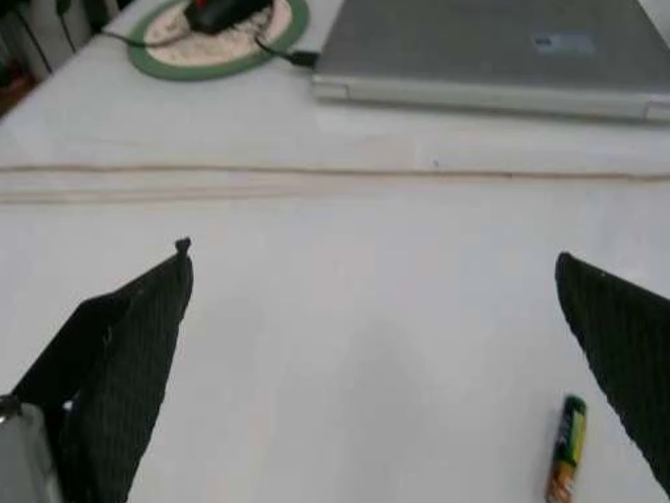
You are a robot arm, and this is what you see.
The small battery at x=565, y=452 has a depth from the camera of 7 inches.
Checking the point at x=44, y=324 against the point at x=154, y=104, the farther from the camera turns out to be the point at x=154, y=104.
The range from the camera to the point at x=149, y=103 is 16 inches.
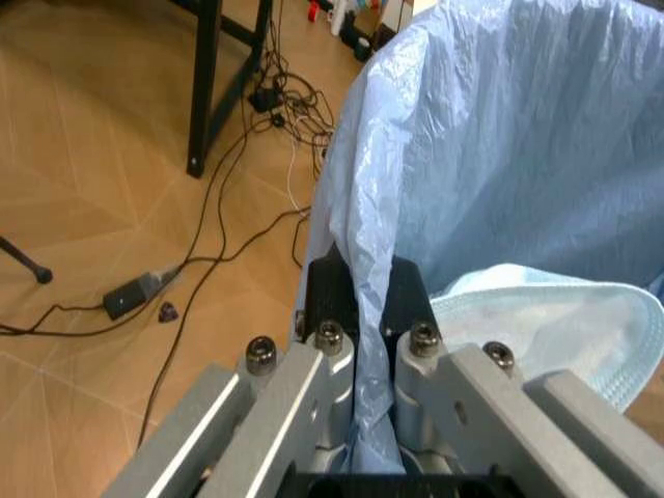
The point at x=153, y=125 has a depth from the camera of 51 inches.
Checking the point at x=178, y=70 against the point at x=229, y=239, the farther from the camera turns out to be the point at x=178, y=70.
The range from the camera to the point at x=232, y=314 is 41 inches.
